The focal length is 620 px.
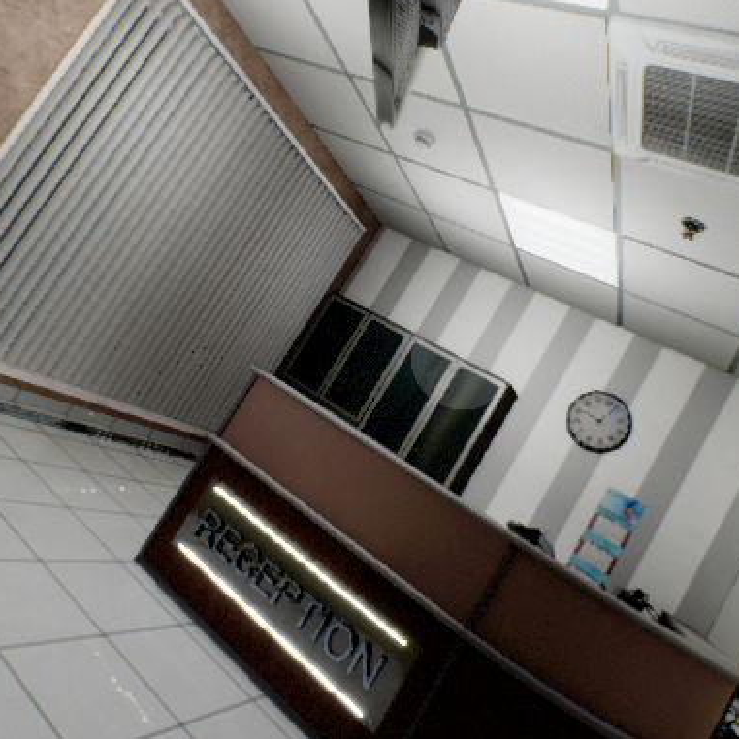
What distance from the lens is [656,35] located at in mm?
2472

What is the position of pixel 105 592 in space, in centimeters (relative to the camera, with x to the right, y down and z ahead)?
(-120, 101, 291)

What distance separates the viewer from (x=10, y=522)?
2967 mm

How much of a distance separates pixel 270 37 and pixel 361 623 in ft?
13.1

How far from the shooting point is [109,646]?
2546mm

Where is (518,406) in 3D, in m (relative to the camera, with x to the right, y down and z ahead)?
(1.49, 0.35, 6.27)

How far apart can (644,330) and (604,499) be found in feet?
5.23

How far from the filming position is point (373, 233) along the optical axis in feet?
24.3

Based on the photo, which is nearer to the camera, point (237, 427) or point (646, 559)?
point (237, 427)

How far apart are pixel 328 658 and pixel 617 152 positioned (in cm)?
296

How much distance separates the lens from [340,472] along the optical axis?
3.08 meters

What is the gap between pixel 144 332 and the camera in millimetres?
5126

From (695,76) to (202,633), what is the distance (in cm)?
336

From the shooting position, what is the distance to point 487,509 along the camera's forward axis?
241 inches

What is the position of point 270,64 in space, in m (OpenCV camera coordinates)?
(-0.81, -2.51, 4.90)

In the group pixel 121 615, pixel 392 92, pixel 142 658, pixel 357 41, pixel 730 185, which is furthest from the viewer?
pixel 357 41

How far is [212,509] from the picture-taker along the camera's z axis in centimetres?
325

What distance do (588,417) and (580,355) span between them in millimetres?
639

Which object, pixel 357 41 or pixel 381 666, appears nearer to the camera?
pixel 381 666

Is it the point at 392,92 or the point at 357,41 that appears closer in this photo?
the point at 392,92

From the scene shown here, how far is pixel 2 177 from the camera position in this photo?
366 centimetres

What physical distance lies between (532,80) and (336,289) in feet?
14.2

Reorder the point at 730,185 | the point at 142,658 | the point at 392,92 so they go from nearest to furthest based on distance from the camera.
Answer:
the point at 392,92 → the point at 142,658 → the point at 730,185
